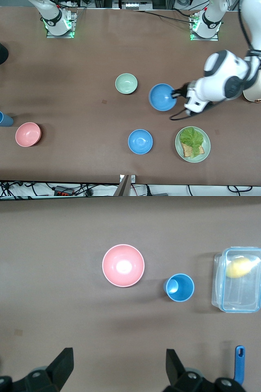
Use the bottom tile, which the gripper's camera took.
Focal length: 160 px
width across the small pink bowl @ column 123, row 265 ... 13.6 centimeters
